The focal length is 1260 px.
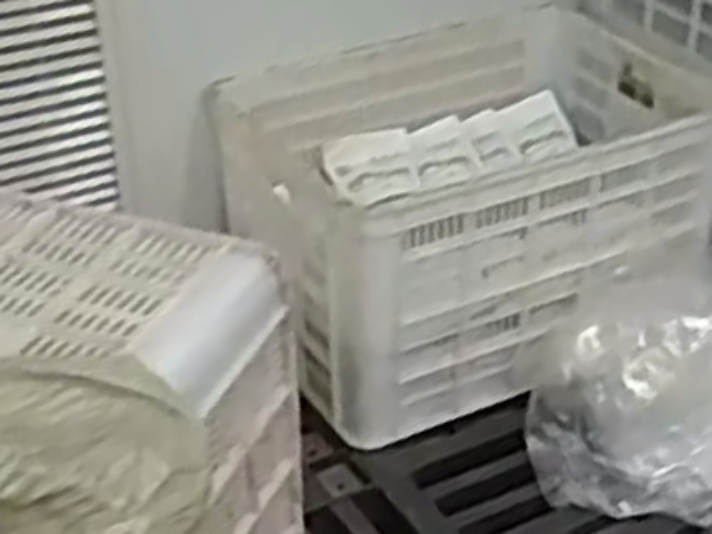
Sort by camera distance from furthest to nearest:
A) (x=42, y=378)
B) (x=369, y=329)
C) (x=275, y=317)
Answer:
(x=369, y=329) > (x=275, y=317) > (x=42, y=378)

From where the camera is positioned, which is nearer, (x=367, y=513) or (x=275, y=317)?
(x=275, y=317)

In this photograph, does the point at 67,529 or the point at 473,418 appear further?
the point at 473,418

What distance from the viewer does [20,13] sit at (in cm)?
144.0

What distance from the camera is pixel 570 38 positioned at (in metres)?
1.754

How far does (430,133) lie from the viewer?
174.2 centimetres

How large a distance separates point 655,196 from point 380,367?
402 millimetres

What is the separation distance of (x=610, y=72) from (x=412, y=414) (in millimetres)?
568

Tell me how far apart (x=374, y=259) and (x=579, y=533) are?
39.7 centimetres

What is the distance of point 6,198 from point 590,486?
2.411 feet

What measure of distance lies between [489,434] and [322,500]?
0.728 feet

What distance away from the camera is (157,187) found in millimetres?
1592

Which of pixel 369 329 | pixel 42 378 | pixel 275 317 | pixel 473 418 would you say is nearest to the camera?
pixel 42 378

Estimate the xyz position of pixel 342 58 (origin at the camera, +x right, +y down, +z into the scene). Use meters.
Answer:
(-0.017, -0.266, 1.614)

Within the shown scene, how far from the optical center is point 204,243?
1135mm

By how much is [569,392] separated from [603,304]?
11.2 centimetres

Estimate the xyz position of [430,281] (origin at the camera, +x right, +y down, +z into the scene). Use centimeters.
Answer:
(8.6, 1.7, 144.5)

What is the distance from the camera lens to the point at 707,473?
4.764 feet

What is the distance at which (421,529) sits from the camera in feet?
4.690

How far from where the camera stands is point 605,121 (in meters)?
1.735

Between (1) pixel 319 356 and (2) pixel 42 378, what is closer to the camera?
(2) pixel 42 378

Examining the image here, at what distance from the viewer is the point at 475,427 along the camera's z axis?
5.132 feet

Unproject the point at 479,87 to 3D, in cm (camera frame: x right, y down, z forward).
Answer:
(17.1, -25.0, 175.3)
